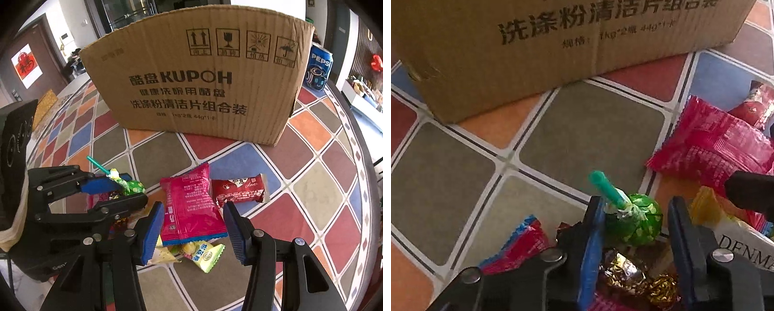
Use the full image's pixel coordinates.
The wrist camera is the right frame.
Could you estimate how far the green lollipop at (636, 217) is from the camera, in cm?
approximately 11 centimeters
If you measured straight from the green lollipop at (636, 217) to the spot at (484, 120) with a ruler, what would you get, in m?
approximately 0.11 meters
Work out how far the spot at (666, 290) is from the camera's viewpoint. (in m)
approximately 0.10 meters
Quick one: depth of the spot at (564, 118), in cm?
approximately 16 centimeters
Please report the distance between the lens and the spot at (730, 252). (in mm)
approximately 73 millimeters
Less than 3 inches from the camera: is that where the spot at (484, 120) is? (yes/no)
no
